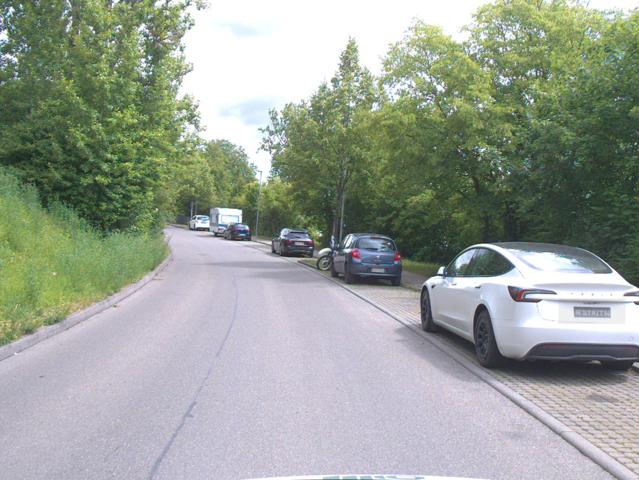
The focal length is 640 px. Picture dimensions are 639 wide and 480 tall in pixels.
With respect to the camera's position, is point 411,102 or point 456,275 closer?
point 456,275

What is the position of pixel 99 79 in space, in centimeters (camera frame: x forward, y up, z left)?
(2036, 478, 688)

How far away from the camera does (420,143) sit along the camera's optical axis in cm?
2045

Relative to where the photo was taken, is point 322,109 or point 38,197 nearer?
point 38,197

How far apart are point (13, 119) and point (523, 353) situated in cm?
2083

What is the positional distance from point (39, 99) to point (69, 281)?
12562 mm

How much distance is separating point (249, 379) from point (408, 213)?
2695 centimetres

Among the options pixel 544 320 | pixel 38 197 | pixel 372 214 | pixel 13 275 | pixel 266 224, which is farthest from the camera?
pixel 266 224

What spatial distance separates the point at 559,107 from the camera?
1466 cm

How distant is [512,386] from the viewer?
674cm

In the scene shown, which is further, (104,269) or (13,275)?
(104,269)

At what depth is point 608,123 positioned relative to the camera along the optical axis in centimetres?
1292

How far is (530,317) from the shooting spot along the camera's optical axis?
6963mm

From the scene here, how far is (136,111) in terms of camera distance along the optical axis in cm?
2299

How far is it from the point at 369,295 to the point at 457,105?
19.0 feet

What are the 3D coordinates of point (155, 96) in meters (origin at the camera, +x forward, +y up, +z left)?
(22.80, 4.78, 5.75)

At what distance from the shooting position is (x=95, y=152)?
2104cm

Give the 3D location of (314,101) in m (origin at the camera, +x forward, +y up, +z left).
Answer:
(28.02, 5.74, 0.22)

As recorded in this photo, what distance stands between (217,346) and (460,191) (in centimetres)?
1551

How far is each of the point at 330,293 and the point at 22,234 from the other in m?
7.28

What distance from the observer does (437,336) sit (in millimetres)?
9771

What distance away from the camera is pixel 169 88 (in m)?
23.1

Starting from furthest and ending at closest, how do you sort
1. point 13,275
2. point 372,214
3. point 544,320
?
point 372,214
point 13,275
point 544,320
